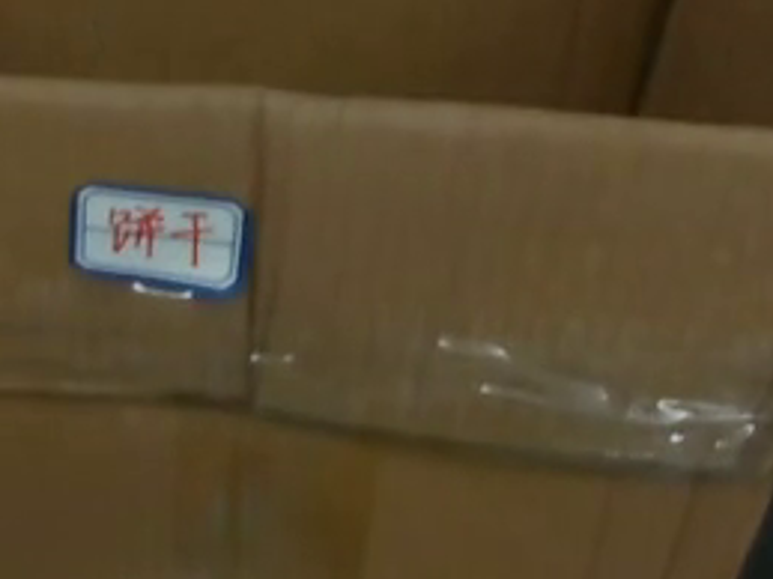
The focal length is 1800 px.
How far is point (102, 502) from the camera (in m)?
0.468
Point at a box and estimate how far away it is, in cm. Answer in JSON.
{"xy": [234, 189], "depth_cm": 37.7}
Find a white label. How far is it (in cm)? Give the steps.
Pixel: (162, 240)
Edges: (75, 232), (241, 249)
Size in pixels = √((241 − 75)² + (249 − 232)²) = 167 px
True size ≈ 3.6 cm
Distance = focal length × true size ÷ size in pixels = 1800 × 3.6 ÷ 167 = 38.8 cm
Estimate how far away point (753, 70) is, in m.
0.461
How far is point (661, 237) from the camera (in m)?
0.375
